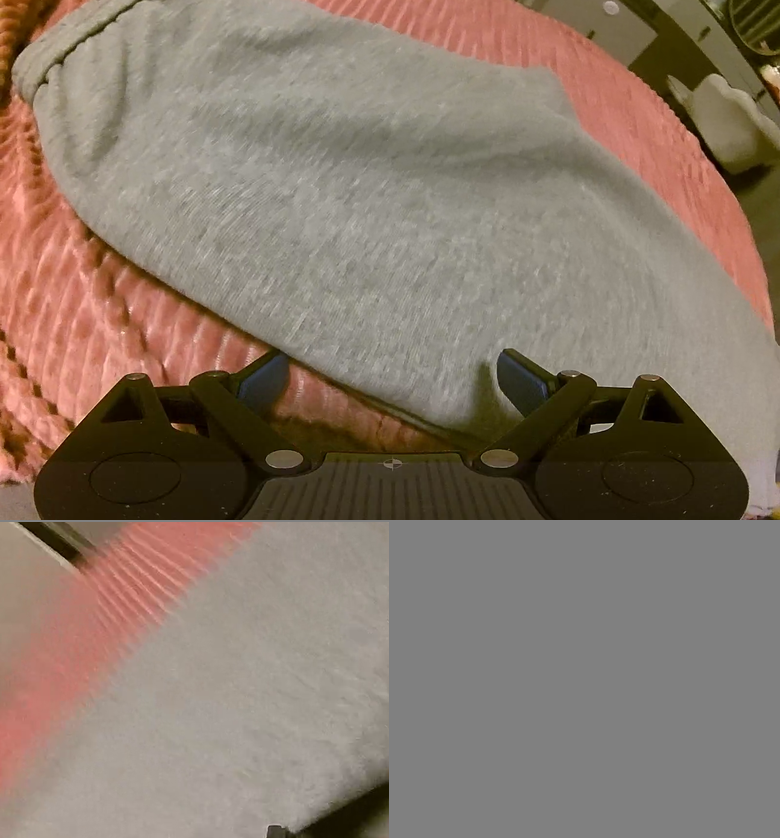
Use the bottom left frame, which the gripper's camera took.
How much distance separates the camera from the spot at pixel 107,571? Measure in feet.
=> 2.2
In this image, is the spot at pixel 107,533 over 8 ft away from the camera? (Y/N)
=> N
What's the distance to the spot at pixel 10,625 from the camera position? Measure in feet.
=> 7.0
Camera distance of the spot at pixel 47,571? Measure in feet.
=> 6.7
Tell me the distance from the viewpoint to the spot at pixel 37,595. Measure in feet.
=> 6.9
